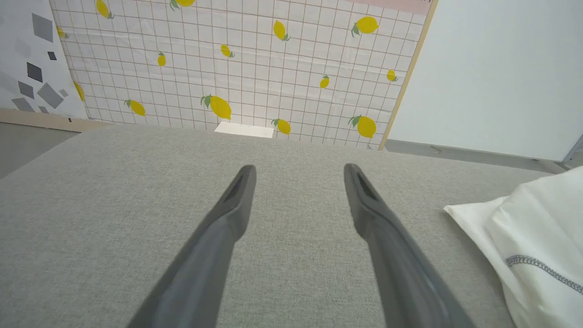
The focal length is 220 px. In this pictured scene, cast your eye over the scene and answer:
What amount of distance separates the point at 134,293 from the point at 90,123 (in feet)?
3.57

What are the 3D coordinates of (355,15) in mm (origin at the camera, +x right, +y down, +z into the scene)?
(204, -448, 699)

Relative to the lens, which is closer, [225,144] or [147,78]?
[225,144]

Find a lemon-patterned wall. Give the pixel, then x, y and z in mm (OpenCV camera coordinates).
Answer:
(251, 68), at (-139, -316, 793)

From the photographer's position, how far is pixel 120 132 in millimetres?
377

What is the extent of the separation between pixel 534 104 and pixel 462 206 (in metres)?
1.24

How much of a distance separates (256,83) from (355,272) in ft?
2.46

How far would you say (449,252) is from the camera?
225 mm

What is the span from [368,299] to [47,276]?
25.8cm

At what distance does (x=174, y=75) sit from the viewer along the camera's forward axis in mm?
814

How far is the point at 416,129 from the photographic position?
108.8 centimetres

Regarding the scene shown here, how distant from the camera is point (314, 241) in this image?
0.720 ft

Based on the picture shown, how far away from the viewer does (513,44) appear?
2.853 feet

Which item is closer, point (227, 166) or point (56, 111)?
point (227, 166)

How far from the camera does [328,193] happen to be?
0.28 meters

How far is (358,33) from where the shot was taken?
724 mm

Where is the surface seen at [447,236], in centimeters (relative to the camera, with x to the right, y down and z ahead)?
(17.4, 8.8, 24.2)

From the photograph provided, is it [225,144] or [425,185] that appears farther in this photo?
[225,144]
